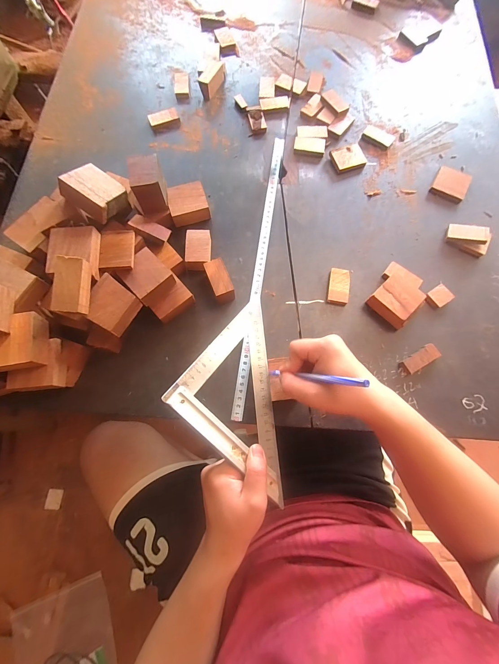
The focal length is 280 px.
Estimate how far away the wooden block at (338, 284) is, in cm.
42.7
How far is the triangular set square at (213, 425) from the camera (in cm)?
32.9
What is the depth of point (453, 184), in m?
0.476
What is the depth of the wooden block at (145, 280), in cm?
39.1
